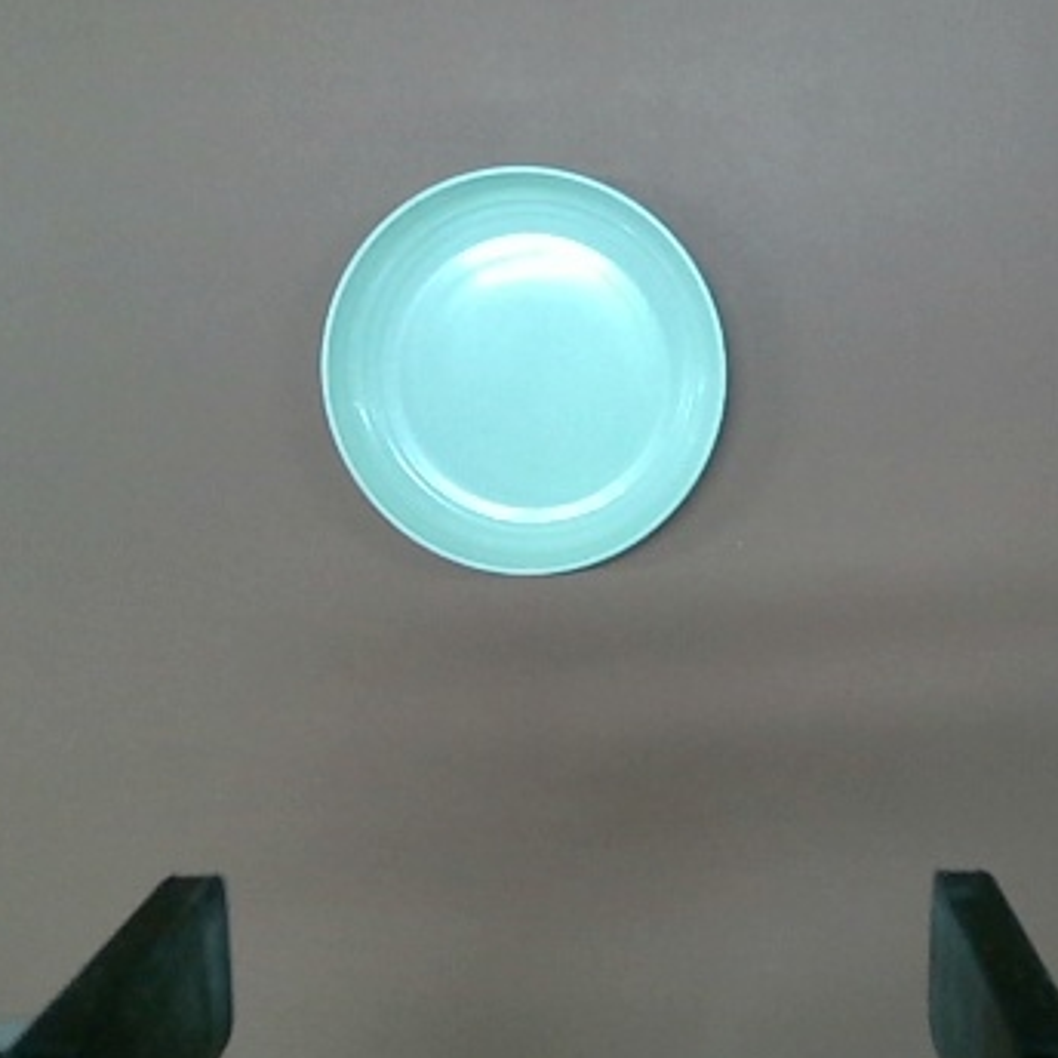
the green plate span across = 19.9 centimeters
